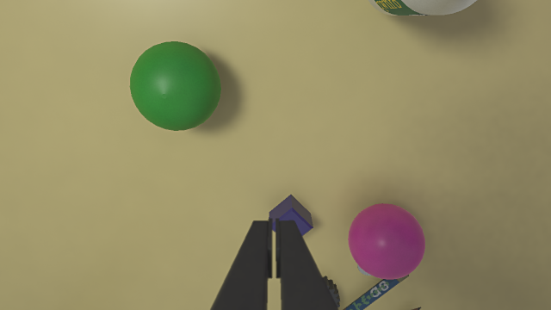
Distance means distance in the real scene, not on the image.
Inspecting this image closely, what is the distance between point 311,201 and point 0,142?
0.248 meters

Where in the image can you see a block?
[292,213]

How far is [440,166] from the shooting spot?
283mm

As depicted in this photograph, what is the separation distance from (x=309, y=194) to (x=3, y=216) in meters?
0.258

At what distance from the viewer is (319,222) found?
0.302 metres

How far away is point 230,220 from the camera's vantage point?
11.84 inches

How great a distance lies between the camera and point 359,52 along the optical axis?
25.1 centimetres

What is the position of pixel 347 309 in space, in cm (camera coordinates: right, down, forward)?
(6.6, 14.2, 32.8)

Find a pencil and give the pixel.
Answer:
(374, 294)

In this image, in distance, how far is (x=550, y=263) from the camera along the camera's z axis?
0.317 m

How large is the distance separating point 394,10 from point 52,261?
0.339m

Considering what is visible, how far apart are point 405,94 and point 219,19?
0.471ft

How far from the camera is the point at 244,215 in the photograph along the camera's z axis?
0.982 feet

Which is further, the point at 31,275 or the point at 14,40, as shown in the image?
the point at 31,275

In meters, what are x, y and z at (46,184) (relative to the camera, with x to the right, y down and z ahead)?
(-0.186, 0.024, 0.289)

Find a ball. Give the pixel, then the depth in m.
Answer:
[175,85], 0.204 m

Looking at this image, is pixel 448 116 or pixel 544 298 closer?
pixel 448 116

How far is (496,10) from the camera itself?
24.2cm

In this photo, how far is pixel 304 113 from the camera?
0.267m

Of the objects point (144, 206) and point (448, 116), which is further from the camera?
point (144, 206)
